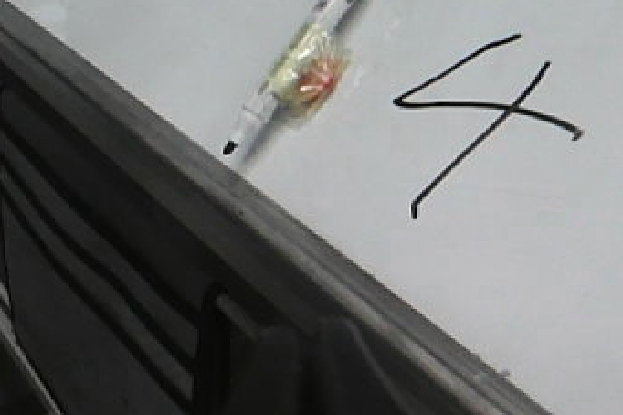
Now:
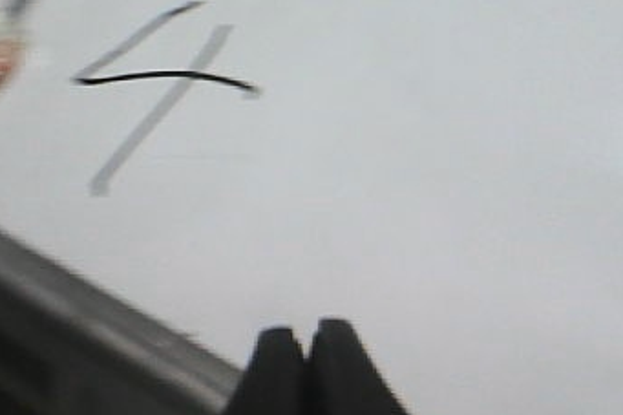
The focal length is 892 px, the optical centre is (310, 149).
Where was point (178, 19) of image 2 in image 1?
[499, 50]
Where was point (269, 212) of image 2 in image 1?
[589, 257]
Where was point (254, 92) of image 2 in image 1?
[576, 134]
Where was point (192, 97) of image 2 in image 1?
[511, 132]
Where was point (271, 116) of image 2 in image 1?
[593, 161]
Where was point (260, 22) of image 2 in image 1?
[590, 60]
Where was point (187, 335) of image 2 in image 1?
[500, 373]
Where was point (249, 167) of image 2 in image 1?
[569, 208]
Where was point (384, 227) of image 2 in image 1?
out of view
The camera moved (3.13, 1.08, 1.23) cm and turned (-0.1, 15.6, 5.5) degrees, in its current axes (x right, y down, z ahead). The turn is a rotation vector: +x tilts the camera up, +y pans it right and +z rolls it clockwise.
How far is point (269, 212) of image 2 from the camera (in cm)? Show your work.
In image 1: (589, 257)
Lens distortion: small
Corrected for the turn = (589, 257) rotated by (0.1, -15.6, -5.5) degrees = (346, 236)
Parallax in x = 346 - 269 = 77 px
Pixels from centre = 346 - 310 = 36 px
Depth = (focal length * move right - pixels from centre * move ahead) / parallax = (892 * 3.13 - 36 * 1.23) / 77 = (2791.96 - 44.28) / 77 = 2747.68 / 77 = 35.7 cm
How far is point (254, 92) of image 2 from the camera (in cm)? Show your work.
In image 1: (576, 134)
Lens distortion: small
Corrected for the turn = (576, 134) rotated by (0.1, -15.6, -5.5) degrees = (323, 120)
Parallax in x = 323 - 254 = 69 px
Pixels from centre = 323 - 310 = 13 px
Depth = (focal length * move right - pixels from centre * move ahead) / parallax = (892 * 3.13 - 13 * 1.23) / 69 = (2791.96 - 15.99) / 69 = 2775.97 / 69 = 40.2 cm
